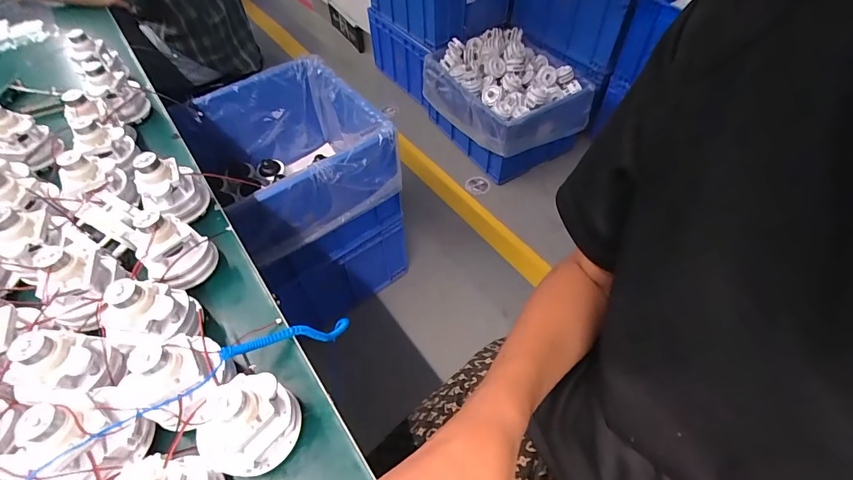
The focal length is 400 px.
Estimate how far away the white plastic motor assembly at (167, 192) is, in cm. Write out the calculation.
Edge pixels: (134, 175), (210, 201)
True size ≈ 9.2 cm
Size in the image = sqrt((210 - 134)^2 + (201 - 175)^2) = 80 px
Distance from the camera = focal length * true size / size in the image = 400 * 9.2 / 80 = 46.0 cm
